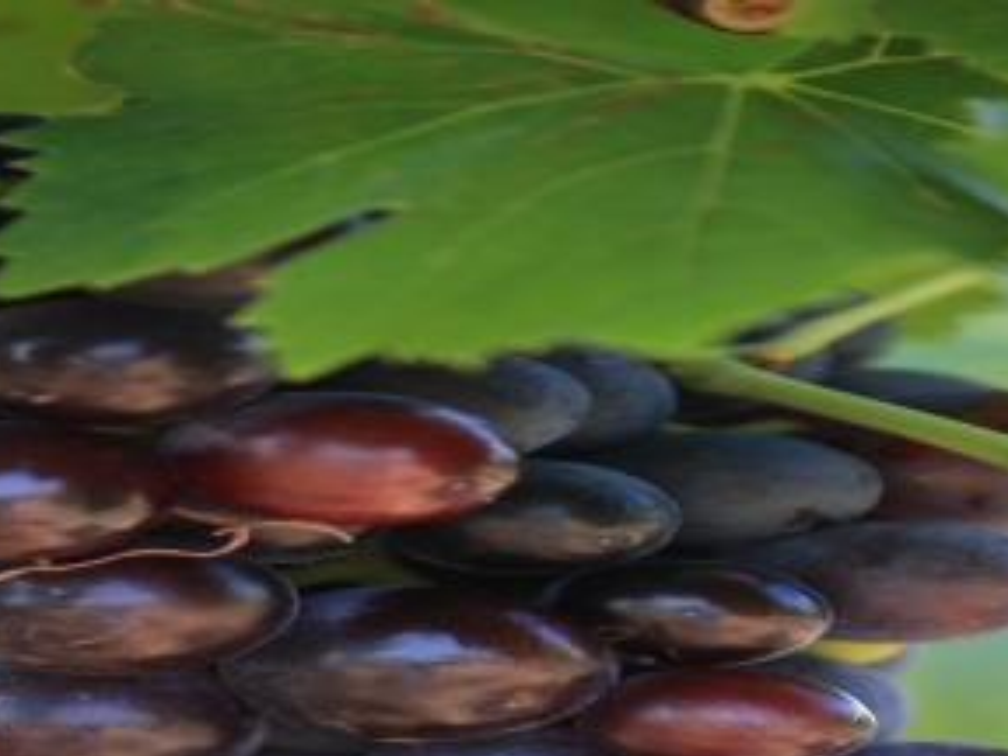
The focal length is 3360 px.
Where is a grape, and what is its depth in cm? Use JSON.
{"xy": [421, 666], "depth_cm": 21.3}
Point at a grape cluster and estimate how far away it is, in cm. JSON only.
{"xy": [351, 635], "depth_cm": 21.6}
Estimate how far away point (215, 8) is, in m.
0.212
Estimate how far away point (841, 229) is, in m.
0.192
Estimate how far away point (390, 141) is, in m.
0.204
